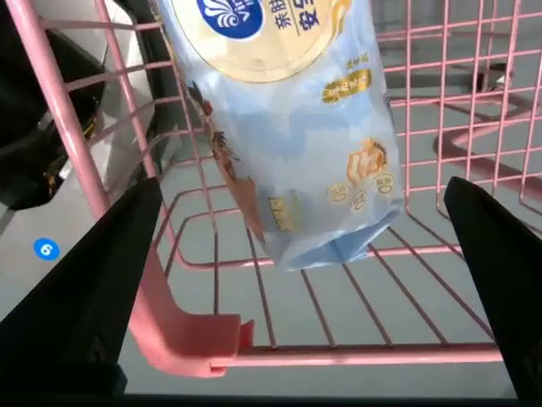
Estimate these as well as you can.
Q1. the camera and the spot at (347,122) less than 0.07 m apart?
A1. No.

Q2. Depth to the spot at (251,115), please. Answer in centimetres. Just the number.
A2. 14.1

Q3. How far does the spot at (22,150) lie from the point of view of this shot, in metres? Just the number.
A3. 0.767

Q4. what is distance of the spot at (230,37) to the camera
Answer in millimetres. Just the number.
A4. 130

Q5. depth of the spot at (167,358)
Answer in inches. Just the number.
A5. 6.9

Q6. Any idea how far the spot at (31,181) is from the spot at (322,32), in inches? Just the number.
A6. 35.1

